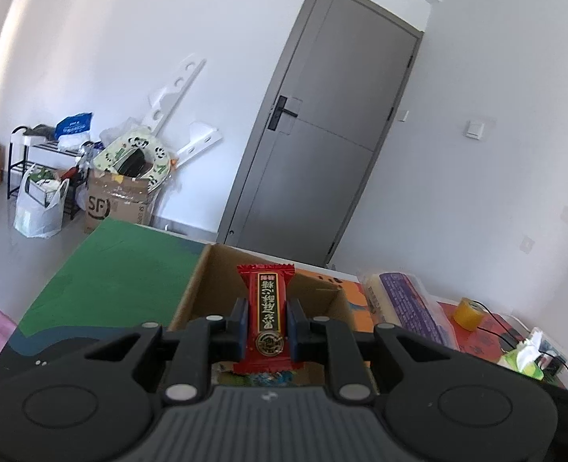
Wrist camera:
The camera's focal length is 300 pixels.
which is deeper the point at (207, 250) or the point at (416, 102)
My answer is the point at (416, 102).
How far off is the point at (89, 105) from whoever took this picture? In m, please.
That's 1.48 meters.
Which is the far one, the point at (238, 243) or the point at (467, 234)?
The point at (238, 243) is the more distant one.
Where along the depth axis is the point at (282, 14), counting from the camera? In m, please.
It's 1.49 meters away.
What's the spatial distance between the point at (89, 105) and the point at (207, 250)? In m, please.
Somewhere around 1.87 meters.
